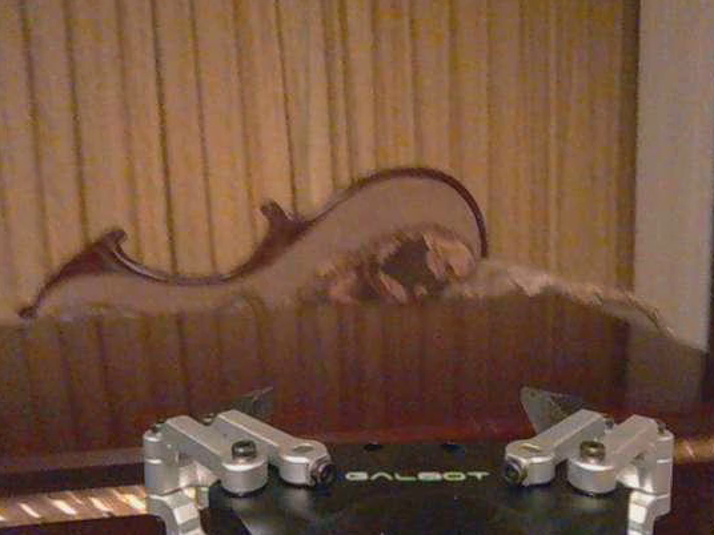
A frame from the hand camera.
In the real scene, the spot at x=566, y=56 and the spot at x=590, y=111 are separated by 0.3 metres, point to point.
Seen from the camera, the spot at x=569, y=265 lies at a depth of 2.6 metres.
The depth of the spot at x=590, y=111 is 2.5 metres.
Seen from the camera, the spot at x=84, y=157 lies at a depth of 2.3 metres.
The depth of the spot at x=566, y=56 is 2.5 metres.
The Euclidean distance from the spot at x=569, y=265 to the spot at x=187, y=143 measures 1.9 metres.
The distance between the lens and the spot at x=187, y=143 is 2.4 metres.
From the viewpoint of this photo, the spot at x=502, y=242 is 2.6 metres away.
